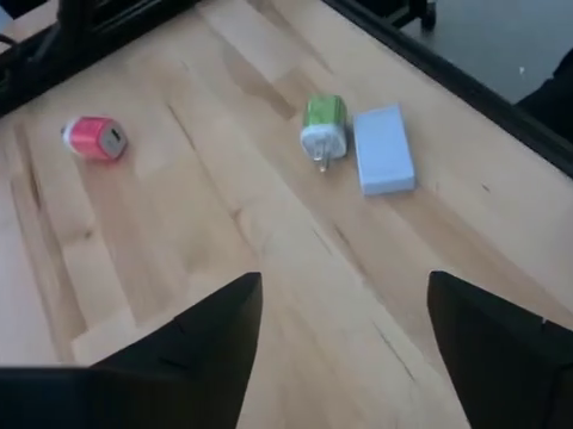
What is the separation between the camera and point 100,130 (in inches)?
12.17

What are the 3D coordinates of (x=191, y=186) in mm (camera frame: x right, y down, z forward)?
(-70, -21, 293)

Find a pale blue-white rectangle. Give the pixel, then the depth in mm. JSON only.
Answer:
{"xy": [383, 149], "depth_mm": 245}

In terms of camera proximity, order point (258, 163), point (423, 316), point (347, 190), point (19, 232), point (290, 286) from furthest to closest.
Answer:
point (19, 232) > point (258, 163) > point (347, 190) > point (290, 286) > point (423, 316)

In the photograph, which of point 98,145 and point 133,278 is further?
point 98,145

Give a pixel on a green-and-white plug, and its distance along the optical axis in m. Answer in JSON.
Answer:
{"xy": [324, 125], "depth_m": 0.249}

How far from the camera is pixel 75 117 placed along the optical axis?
371 millimetres

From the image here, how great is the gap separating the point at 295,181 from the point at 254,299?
0.601 feet

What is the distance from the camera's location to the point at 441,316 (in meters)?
0.095

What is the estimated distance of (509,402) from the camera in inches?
2.65

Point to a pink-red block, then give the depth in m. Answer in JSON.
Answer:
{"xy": [94, 137], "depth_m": 0.307}

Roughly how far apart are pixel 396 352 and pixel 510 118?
17.1cm

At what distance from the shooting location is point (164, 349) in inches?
2.52

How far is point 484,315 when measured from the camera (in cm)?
7.4

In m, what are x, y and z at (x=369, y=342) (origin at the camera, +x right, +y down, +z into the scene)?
(0.045, 0.070, 0.206)

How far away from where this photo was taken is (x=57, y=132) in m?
0.366

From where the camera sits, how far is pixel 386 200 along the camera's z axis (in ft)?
0.804

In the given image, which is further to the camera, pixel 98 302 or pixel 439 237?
pixel 98 302

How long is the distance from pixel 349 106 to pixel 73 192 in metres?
0.231

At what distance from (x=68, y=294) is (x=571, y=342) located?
0.961ft
